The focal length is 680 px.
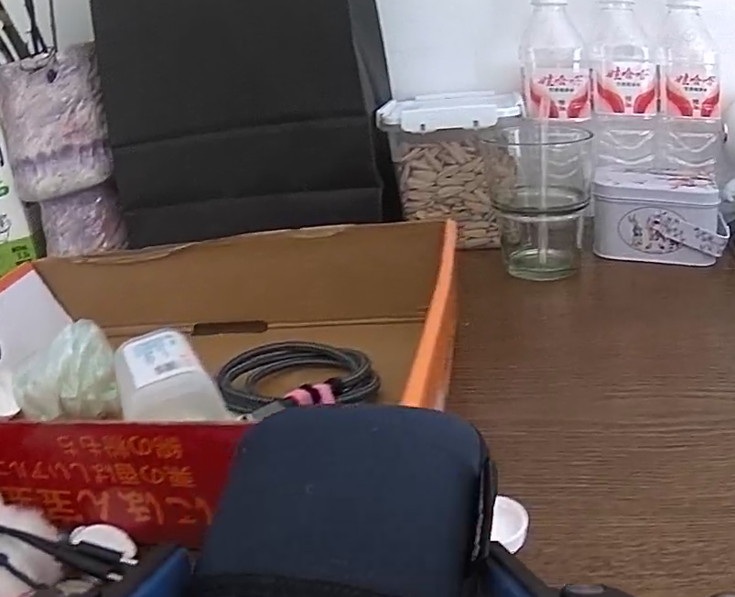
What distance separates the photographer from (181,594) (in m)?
0.115

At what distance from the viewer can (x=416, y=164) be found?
0.568m

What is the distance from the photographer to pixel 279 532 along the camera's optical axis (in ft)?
0.393

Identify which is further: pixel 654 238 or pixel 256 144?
pixel 256 144

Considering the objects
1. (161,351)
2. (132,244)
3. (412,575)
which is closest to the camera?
(412,575)

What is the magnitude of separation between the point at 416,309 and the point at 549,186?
15.8 cm

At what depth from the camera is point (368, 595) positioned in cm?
10.9

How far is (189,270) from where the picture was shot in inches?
18.88

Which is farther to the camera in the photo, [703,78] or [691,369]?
[703,78]

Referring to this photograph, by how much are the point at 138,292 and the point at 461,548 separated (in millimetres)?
424

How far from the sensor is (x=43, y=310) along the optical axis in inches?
19.31

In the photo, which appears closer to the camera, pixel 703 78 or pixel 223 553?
pixel 223 553

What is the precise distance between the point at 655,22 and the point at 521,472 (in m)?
0.466

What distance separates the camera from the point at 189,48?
567mm

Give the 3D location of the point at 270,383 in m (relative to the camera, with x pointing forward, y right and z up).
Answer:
(0.409, -0.059, -0.051)

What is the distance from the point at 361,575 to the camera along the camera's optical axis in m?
0.112

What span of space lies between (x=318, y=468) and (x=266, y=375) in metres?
0.288

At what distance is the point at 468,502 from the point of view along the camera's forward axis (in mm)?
126

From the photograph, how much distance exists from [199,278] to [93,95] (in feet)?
0.940

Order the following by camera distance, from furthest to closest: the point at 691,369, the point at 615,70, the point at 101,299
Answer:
the point at 615,70 > the point at 101,299 > the point at 691,369

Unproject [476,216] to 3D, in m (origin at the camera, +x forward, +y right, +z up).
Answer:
(0.577, 0.093, 0.071)

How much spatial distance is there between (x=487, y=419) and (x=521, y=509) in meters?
0.087

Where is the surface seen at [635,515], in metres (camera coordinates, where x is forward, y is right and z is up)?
(0.266, 0.117, -0.090)
